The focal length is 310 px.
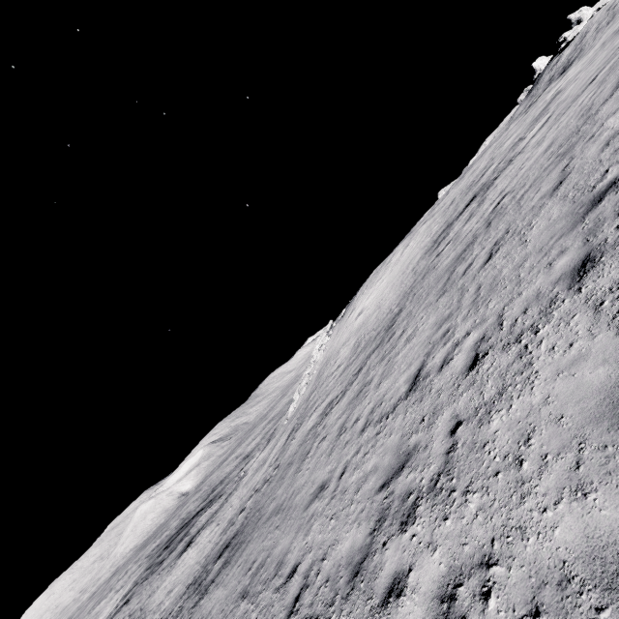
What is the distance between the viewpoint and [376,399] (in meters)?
9.32

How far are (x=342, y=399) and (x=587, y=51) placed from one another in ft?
92.5

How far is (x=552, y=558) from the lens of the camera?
263 cm

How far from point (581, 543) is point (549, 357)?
2264 mm

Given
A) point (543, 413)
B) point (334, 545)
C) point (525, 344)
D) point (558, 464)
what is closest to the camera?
point (558, 464)

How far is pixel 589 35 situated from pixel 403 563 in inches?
1532

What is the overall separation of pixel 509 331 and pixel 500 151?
61.6 feet

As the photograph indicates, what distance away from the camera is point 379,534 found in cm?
501

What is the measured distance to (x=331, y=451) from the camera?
399 inches

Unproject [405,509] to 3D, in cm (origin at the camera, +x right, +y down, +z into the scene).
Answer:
(150, 311, 482)

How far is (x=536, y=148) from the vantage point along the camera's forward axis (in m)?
11.8

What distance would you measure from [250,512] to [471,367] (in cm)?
1546

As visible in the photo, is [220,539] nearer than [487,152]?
Yes

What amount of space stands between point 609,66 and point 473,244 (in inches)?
299

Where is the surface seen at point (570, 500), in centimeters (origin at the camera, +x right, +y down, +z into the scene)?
(235, 172, 279)

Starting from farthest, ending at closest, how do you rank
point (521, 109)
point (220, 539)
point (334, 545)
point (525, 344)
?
point (521, 109) > point (220, 539) > point (334, 545) > point (525, 344)

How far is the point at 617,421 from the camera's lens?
2.86 meters

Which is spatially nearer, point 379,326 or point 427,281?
point 427,281

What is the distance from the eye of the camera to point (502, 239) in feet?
28.1

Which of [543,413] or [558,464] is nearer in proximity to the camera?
[558,464]

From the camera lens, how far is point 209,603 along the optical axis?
1181 cm

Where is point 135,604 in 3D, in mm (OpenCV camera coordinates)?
(-17450, 29603, 31109)

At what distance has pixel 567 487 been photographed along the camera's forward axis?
9.46 feet
